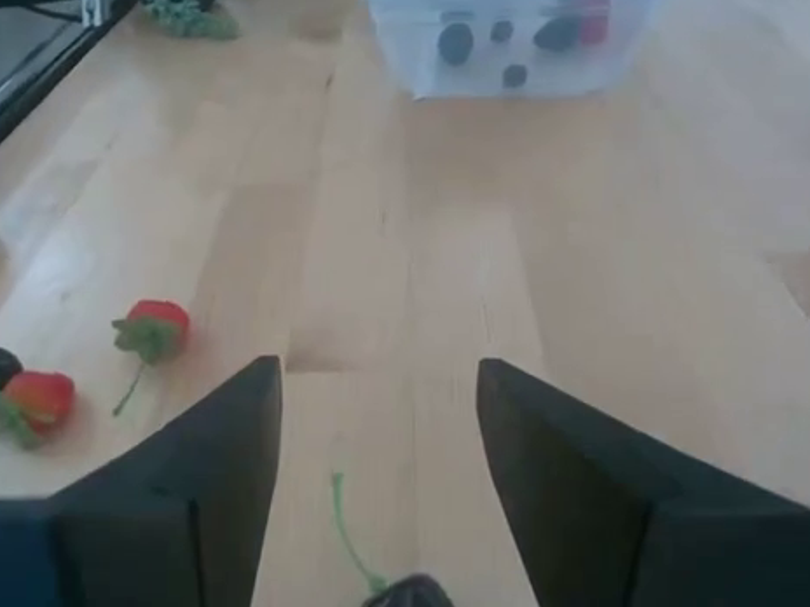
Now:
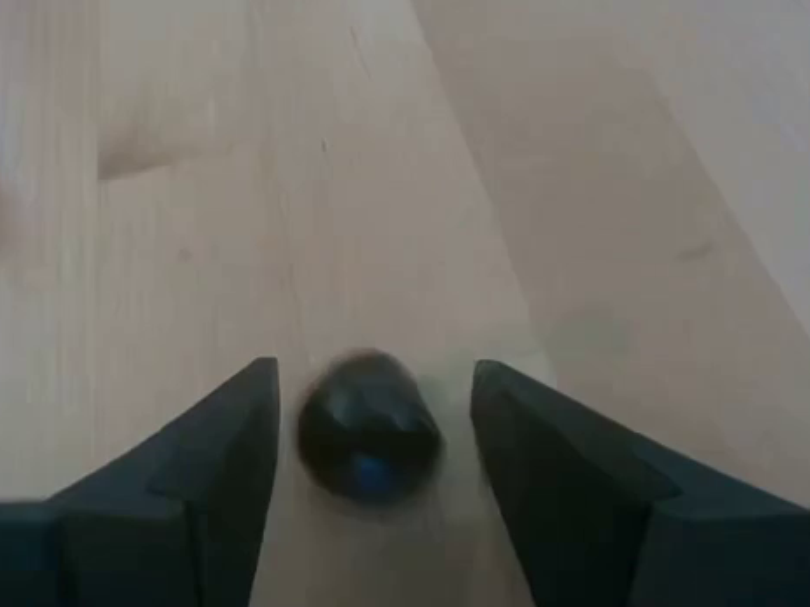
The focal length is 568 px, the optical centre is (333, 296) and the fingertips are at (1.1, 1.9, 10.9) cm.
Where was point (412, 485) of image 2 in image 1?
out of view
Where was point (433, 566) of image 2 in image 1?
out of view
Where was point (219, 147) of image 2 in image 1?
[375, 367]
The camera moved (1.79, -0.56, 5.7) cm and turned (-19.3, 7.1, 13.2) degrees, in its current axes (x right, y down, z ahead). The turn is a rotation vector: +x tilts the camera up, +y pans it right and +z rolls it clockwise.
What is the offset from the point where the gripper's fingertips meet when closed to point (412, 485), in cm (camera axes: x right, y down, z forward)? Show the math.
In image 1: out of view, so can't triangulate
Estimated depth ≈ 10.2 cm
Right of the camera = (x − centre x) × depth / focal length = (412 − 333) × 10.2 / 568 = 1.4 cm
Down from the camera = (y − centre y) × depth / focal length = (485 − 296) × 10.2 / 568 = 3.4 cm
From the fingertips = (right, down, depth) − fingertips = (1.4, 3.4, 10.2) − (1.1, 1.9, 10.9) = (0.3, 1.5, -0.7) cm
Is that point where the fingertips would close? maybe
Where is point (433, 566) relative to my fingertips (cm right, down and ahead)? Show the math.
In image 1: out of view, so can't triangulate
Estimated depth ≈ 9.9 cm
Right of the camera = (x − centre x) × depth / focal length = (433 − 333) × 9.9 / 568 = 1.7 cm
Down from the camera = (y − centre y) × depth / focal length = (566 − 296) × 9.9 / 568 = 4.7 cm
From the fingertips = (right, down, depth) − fingertips = (1.7, 4.7, 9.9) − (1.1, 1.9, 10.9) = (0.6, 2.8, -1.0) cm
Is that point where the fingertips would close? no
